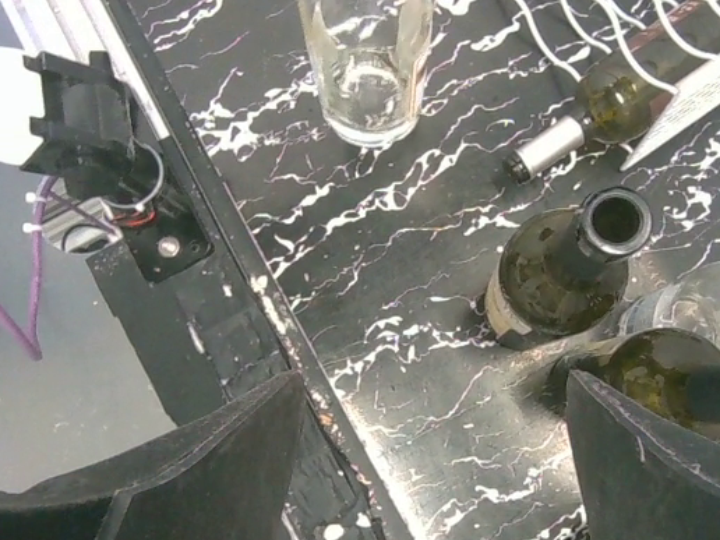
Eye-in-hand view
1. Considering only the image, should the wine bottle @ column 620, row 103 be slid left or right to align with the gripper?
left
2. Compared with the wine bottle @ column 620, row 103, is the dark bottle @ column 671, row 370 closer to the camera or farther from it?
closer
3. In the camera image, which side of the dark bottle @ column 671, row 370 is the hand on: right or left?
left
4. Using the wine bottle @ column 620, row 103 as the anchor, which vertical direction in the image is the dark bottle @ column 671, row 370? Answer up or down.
down
